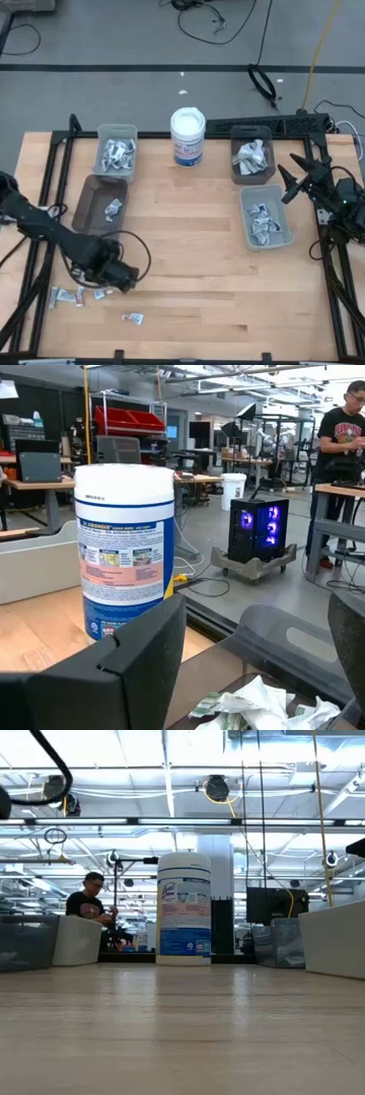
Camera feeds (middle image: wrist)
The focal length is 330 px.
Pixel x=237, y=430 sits 4.66 m from the camera.
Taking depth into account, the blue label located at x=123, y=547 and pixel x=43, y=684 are 0.32 m apart.
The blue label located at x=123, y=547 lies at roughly 0.36 m from the camera.
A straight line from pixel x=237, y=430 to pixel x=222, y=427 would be 0.26 m long.
